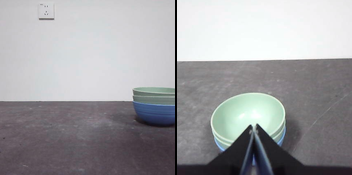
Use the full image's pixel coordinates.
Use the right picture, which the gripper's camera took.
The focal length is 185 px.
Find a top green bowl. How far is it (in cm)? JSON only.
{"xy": [247, 114], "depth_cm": 40.3}
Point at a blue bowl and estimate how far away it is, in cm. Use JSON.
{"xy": [281, 138], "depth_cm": 32.0}
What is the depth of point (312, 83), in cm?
57.9
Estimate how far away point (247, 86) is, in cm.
60.8
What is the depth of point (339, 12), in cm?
63.7
